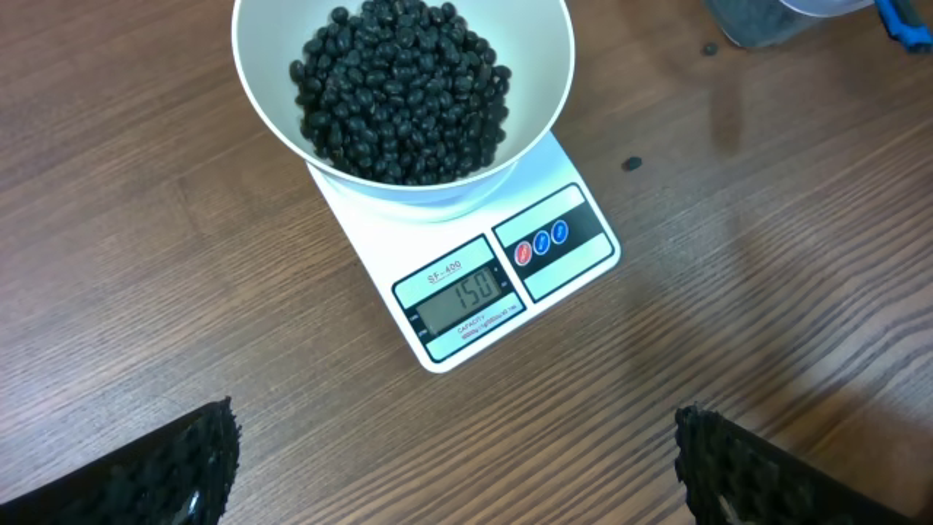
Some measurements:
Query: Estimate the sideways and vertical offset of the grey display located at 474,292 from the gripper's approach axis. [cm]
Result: 0.4 centimeters to the right / 7.4 centimeters down
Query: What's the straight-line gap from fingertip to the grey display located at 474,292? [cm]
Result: 20.0 centimeters
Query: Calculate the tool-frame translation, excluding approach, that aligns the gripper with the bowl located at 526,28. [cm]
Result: 3.5 centimeters to the right / 7.4 centimeters up
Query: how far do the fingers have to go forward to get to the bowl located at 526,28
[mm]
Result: 236 millimeters
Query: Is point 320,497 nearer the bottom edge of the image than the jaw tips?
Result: yes
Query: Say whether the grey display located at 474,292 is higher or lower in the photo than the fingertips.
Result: higher
